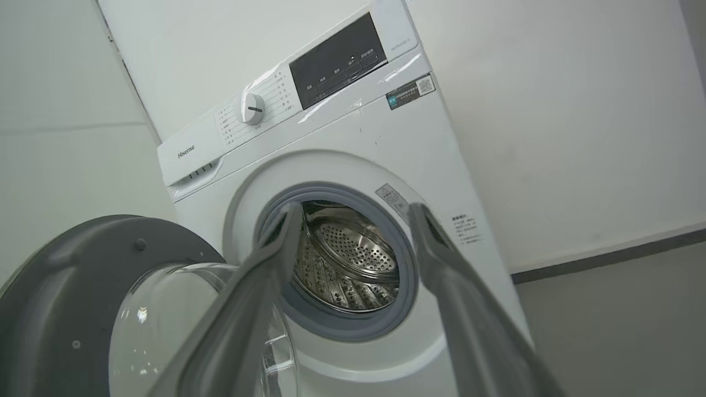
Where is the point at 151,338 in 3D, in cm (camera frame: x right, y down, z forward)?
(-24.7, 17.7, 32.9)

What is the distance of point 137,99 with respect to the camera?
1379 millimetres

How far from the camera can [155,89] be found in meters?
1.353

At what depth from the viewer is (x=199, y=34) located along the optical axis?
1177mm

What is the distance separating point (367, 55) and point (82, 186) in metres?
1.270

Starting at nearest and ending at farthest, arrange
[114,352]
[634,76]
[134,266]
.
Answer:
[114,352] < [134,266] < [634,76]

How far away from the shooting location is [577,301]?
783 millimetres

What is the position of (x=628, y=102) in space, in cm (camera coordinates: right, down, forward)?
(79.3, -26.7, 73.7)

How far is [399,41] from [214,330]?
0.416m

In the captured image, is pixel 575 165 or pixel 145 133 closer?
pixel 575 165

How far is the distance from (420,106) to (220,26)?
3.765 feet

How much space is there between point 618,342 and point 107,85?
6.907ft

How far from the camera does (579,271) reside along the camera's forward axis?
90.0 cm

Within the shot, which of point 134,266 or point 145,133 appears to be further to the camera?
point 145,133

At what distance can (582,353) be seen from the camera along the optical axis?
635mm

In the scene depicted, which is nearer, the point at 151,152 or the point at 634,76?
the point at 634,76

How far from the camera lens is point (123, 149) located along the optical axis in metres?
1.233

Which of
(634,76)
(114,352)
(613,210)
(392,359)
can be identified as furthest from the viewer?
(613,210)

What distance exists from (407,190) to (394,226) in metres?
0.070

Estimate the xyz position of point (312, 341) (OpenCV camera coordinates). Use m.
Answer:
(-0.086, 0.329, 0.612)

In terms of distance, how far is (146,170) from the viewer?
1.292 m

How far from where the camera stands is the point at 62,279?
10.64 inches

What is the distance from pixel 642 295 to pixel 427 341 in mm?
680
